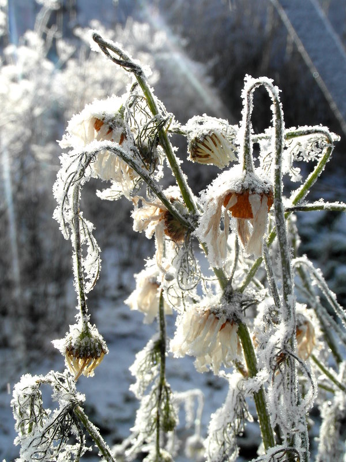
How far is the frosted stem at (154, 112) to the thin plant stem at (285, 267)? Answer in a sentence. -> In the real scene, the frosted stem at (154, 112) and the thin plant stem at (285, 267) are separated by 5.0 cm, point to point.
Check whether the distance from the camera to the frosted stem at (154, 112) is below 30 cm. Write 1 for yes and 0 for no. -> 1
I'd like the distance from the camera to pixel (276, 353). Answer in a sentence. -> From the lens, pixel (276, 353) is about 14.7 cm away.
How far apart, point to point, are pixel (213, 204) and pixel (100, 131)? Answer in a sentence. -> The segment joining pixel (213, 204) and pixel (100, 131) has a length of 3.6 cm.
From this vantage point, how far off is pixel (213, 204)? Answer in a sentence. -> The distance from the camera to pixel (213, 204) is 15.4 cm.
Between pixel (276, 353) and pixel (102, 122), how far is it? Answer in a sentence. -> The straight-line distance between pixel (102, 122) and pixel (276, 353) is 7.1 cm.
